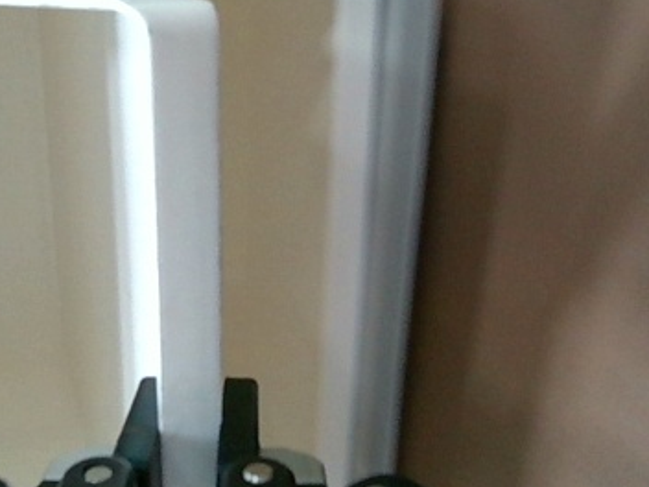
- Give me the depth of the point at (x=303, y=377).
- Approximately 26 cm.
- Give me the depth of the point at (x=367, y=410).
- Approximately 24 cm.
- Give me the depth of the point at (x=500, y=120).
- Approximately 19 cm.
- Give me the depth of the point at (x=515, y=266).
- Approximately 19 cm.
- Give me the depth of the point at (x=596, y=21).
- Approximately 16 cm.
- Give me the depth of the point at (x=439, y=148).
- Approximately 21 cm.
